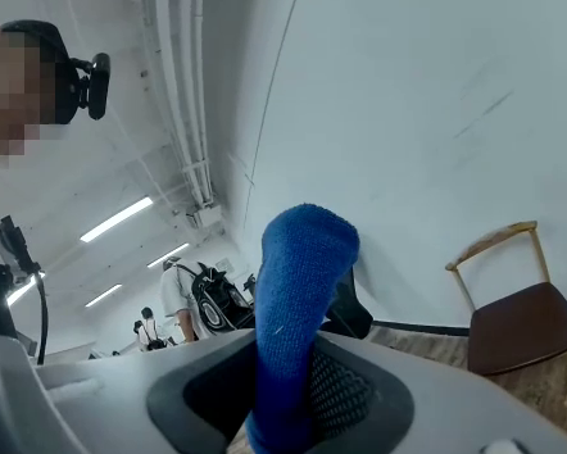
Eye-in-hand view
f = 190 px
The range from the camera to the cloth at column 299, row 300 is 0.09 m.
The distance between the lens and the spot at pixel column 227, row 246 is 5.56 m.
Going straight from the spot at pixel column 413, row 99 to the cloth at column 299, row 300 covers 0.96 m.
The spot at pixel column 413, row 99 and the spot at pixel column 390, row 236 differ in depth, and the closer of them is the spot at pixel column 413, row 99.
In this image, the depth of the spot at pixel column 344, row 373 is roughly 0.07 m.
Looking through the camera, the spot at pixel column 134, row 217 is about 3.31 m away.
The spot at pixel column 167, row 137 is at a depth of 2.55 m.
